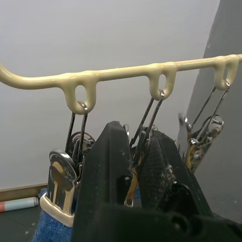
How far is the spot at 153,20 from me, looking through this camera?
The spot at 153,20 has a depth from the camera of 64 cm.
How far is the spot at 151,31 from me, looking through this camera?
The spot at 151,31 has a depth from the camera of 66 cm.
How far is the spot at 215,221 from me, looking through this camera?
The spot at 215,221 has a depth from the camera of 5 cm.
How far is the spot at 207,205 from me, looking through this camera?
The spot at 207,205 has a depth from the camera of 6 cm.
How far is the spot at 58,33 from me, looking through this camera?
The spot at 58,33 has a depth from the camera of 57 cm.
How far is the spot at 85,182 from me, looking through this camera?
The spot at 85,182 has a depth from the camera of 7 cm.
